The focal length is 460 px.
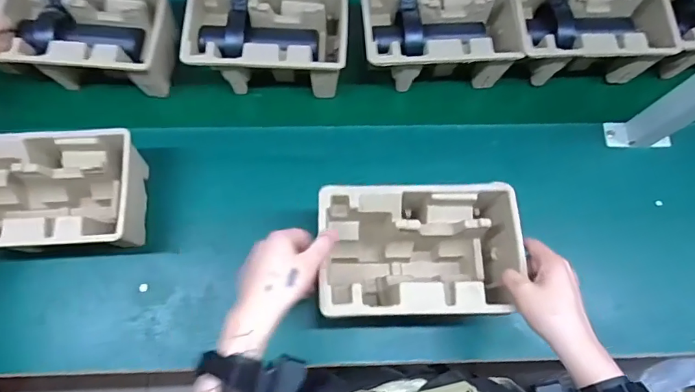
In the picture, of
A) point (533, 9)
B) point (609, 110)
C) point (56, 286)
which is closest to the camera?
point (56, 286)

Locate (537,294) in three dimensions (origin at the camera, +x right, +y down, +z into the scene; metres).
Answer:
(0.187, 0.097, 0.464)

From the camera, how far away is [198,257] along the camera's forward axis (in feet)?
2.117

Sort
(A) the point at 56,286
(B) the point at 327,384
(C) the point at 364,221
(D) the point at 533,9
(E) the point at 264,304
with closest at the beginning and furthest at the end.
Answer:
(E) the point at 264,304
(B) the point at 327,384
(C) the point at 364,221
(A) the point at 56,286
(D) the point at 533,9

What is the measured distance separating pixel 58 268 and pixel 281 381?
1.274 ft

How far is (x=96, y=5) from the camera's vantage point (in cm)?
68.2

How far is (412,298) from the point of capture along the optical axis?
495 mm

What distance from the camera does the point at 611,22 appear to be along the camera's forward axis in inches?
28.22

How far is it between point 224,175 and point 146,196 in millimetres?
113

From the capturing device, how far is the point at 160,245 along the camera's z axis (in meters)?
0.643

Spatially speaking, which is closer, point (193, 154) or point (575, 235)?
point (193, 154)

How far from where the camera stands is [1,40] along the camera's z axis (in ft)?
2.052

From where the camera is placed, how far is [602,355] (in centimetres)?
43.1

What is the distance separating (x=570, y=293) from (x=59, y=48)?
2.272 feet

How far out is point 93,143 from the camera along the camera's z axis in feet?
1.901

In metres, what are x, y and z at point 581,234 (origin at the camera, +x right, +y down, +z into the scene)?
(0.779, 0.128, 1.572)

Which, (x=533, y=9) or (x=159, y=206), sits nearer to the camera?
(x=159, y=206)

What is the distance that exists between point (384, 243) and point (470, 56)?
0.288 meters

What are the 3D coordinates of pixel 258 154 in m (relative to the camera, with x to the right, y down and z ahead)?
(-0.131, -0.060, 0.675)

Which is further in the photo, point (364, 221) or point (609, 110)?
point (609, 110)

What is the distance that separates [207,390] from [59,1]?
59.3 cm

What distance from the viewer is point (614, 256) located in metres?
1.575

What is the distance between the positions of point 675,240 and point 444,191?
1.214m
